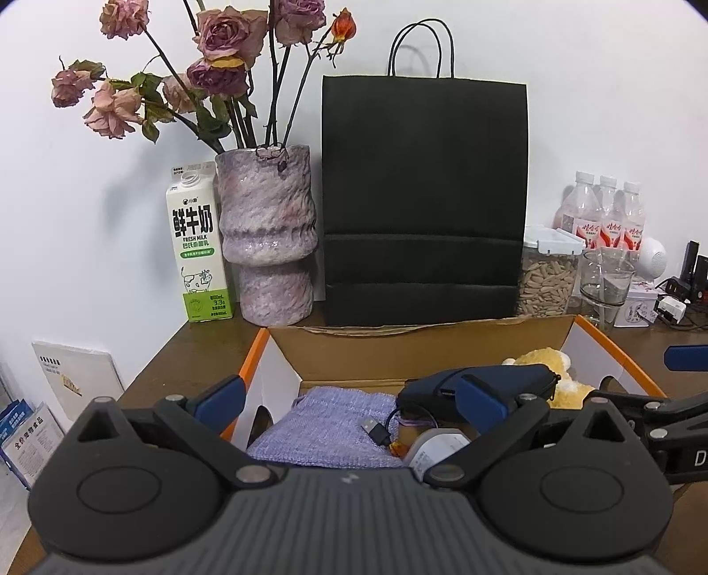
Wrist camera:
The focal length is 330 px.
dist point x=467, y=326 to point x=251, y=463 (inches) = 10.9
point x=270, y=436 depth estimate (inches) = 8.2
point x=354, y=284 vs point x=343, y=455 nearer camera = point x=343, y=455
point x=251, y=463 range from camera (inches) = 2.4
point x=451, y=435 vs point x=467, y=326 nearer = point x=451, y=435
